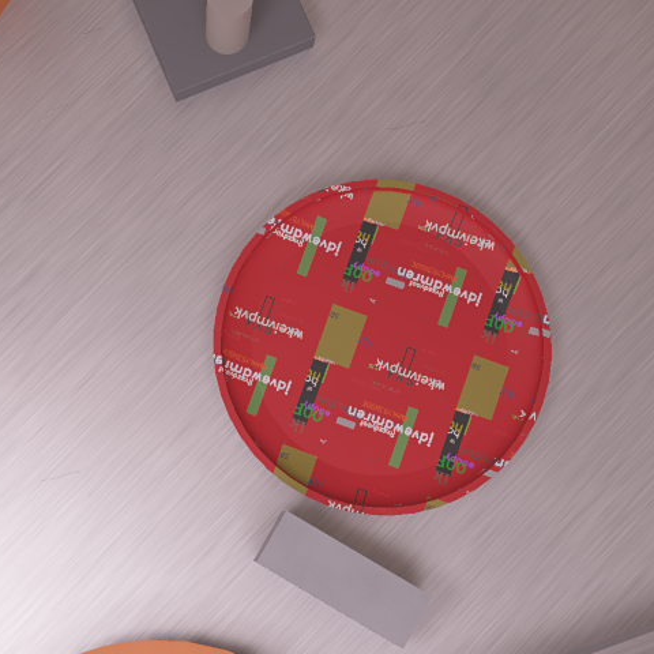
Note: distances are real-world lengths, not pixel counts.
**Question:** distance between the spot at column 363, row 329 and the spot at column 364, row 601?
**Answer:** approximately 0.14 meters

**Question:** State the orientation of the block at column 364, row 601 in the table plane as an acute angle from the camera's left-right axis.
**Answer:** approximately 30 degrees

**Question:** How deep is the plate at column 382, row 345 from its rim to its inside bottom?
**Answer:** approximately 0.01 meters

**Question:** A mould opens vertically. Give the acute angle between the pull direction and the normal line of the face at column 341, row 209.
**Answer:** approximately 20 degrees

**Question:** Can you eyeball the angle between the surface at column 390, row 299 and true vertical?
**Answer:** approximately 90 degrees

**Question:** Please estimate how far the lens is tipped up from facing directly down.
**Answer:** approximately 9 degrees

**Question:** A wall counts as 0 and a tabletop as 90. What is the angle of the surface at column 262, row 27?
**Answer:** approximately 90 degrees

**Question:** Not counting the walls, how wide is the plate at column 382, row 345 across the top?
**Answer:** approximately 0.16 meters

